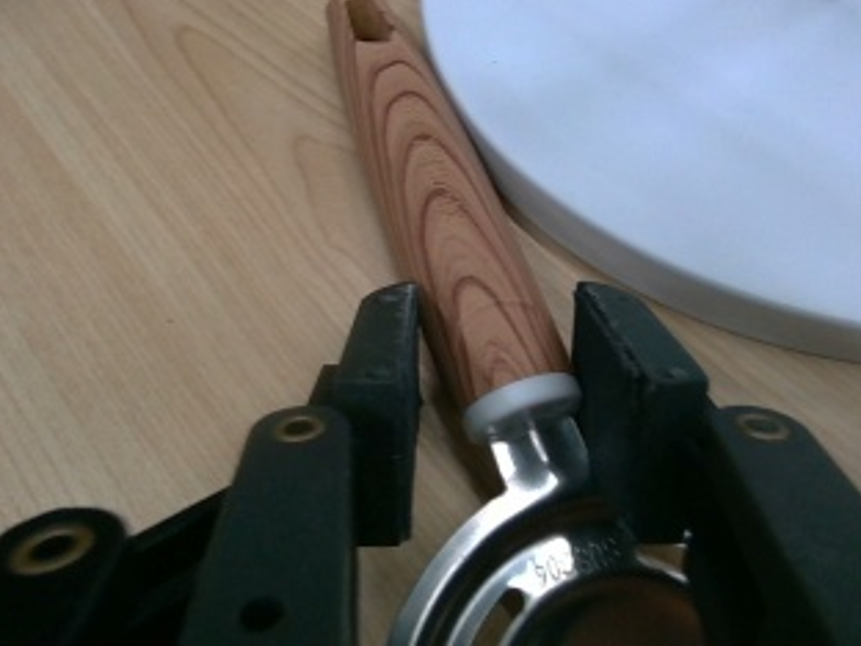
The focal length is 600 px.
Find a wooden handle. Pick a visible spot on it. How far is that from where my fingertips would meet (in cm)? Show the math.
Where the fingertips would meet: pixel (509, 349), depth ≈ 11.2 cm
Wooden handle: pixel (495, 338), depth ≈ 9.0 cm
Forward = object depth - fingertip depth = 9.0 - 11.2 = -2.2 cm
Right of the fingertips ≈ -0.4 cm
Down from the fingertips ≈ -0.3 cm
Total distance = √(forward² + right² + down²) = √((-2.2)² + (-0.4)² + (-0.3)²) = 2.3 cm
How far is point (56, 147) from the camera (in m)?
0.15
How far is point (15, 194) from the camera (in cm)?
14.3
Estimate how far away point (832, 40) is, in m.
0.14
